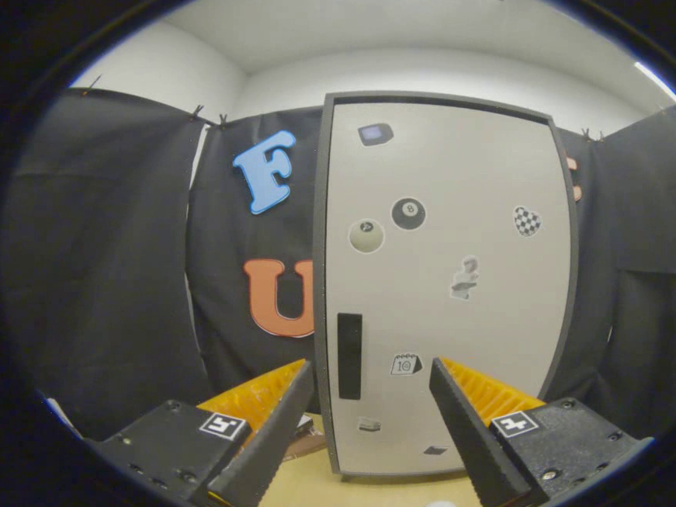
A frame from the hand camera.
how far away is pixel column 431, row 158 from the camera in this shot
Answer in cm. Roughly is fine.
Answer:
32 centimetres
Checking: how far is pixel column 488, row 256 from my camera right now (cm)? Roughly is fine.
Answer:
29 centimetres
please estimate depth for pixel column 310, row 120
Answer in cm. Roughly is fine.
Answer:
94 centimetres
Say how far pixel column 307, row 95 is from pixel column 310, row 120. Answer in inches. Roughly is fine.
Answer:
10 inches
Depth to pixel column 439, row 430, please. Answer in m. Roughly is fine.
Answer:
0.30 metres
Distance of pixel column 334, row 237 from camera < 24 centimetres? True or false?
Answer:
False
